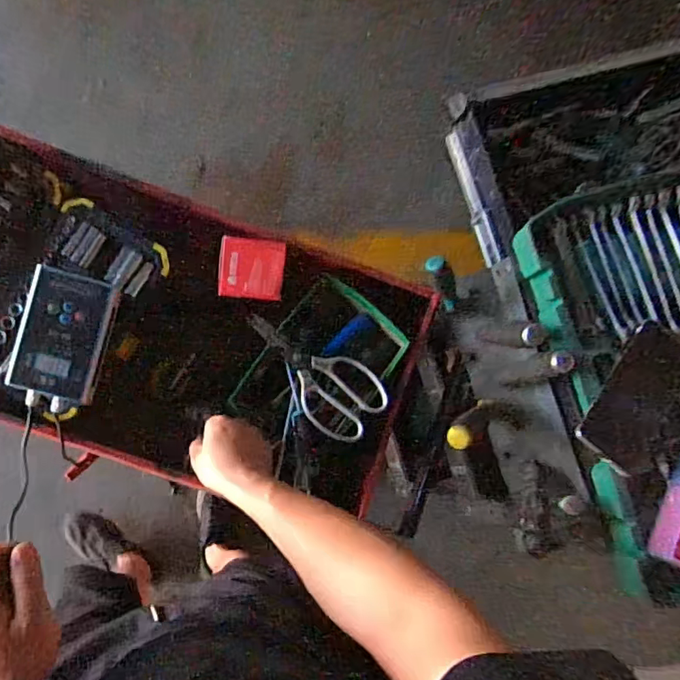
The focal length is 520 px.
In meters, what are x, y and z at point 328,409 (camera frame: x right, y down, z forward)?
(-0.019, 0.092, 0.662)

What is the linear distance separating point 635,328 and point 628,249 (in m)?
0.09

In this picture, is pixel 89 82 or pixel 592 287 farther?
pixel 89 82

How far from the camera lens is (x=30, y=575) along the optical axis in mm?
353

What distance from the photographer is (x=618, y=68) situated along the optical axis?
910 mm

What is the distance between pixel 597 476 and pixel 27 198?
738 millimetres

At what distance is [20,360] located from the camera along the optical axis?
0.54 metres

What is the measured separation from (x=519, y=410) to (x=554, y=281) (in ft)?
0.52

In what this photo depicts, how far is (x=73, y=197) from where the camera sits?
622 mm

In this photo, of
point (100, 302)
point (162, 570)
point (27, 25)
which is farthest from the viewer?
point (27, 25)

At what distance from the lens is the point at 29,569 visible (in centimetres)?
35.5

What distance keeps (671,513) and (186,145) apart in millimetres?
1341

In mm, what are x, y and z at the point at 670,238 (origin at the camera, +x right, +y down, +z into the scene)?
(366, -107, 690)

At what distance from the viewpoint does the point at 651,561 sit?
603 mm

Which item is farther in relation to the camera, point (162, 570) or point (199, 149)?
point (199, 149)

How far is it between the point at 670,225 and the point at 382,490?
1.482 ft

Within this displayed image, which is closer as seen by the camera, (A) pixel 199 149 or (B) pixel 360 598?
(B) pixel 360 598

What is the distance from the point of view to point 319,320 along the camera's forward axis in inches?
26.43

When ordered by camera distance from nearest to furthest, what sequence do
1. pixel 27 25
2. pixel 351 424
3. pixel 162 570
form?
pixel 351 424
pixel 162 570
pixel 27 25

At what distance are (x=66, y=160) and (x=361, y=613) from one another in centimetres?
60.2

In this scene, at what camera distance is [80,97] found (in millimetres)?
1377

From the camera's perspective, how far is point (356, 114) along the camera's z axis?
1.31 metres

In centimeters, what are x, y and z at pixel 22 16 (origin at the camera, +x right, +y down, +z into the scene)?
(-81.6, -81.7, 130.8)
